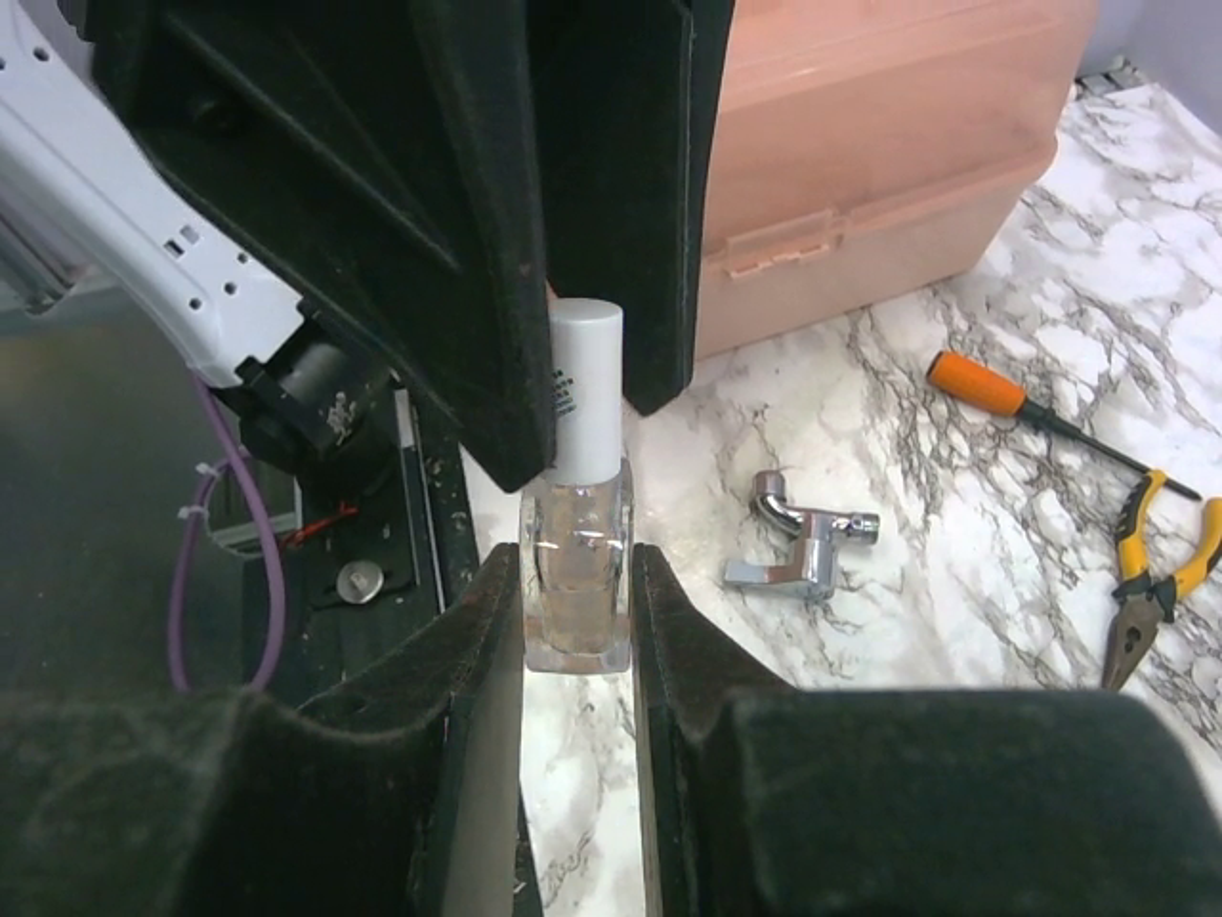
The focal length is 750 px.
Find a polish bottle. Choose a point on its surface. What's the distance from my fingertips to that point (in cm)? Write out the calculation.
Where the fingertips would meet: at (585, 562), depth ≈ 14.9 cm
Polish bottle: at (575, 545), depth ≈ 13.1 cm
Ahead = object depth − fingertip depth = 13.1 − 14.9 = -1.8 cm
Right of the fingertips ≈ -0.1 cm
Down from the fingertips ≈ -0.5 cm
Distance = √(ahead² + right² + down²) = √((-1.8)² + (-0.1)² + (-0.5)²) = 1.9 cm
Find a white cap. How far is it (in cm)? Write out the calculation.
Position in the image: (587, 325)
Opposite edges: (582, 485), (588, 300)
Size in the image = √((588 − 582)² + (485 − 300)²) = 185 px
True size ≈ 3.2 cm
Depth = focal length × true size ÷ size in the image = 750 × 3.2 ÷ 185 = 13.0 cm
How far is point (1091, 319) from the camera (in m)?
0.562
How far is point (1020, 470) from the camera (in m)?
0.500
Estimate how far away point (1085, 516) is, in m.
0.480
